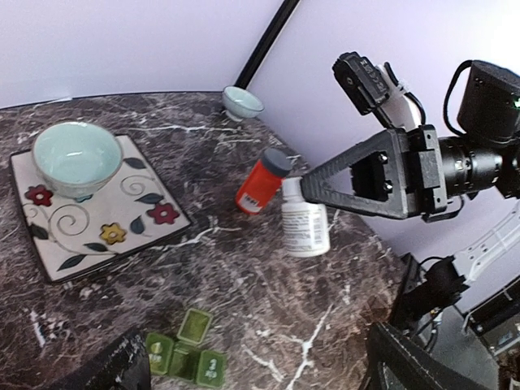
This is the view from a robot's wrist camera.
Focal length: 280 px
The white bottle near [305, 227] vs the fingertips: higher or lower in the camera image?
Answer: higher
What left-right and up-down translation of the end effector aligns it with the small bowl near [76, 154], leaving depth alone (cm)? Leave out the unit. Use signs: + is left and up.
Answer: 24.1, 0.8
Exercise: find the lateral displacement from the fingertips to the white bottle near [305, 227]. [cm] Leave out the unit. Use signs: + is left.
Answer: -3.6
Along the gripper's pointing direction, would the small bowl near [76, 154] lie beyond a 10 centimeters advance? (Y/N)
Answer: Y
